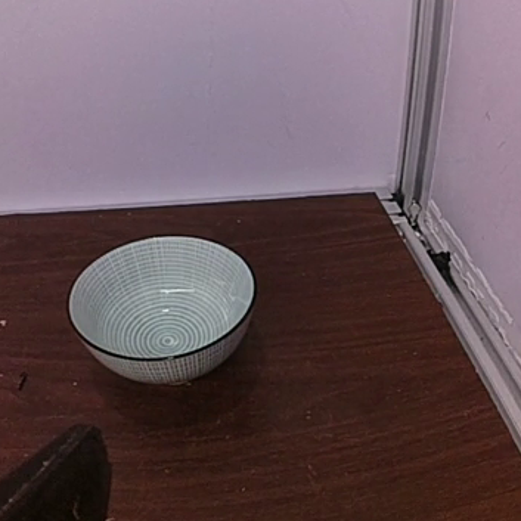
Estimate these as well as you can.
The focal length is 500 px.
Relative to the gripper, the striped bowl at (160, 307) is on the left.
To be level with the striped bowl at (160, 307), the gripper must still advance 0.188m.
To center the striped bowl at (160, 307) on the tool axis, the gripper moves 0.099m to the left and 0.105m down.
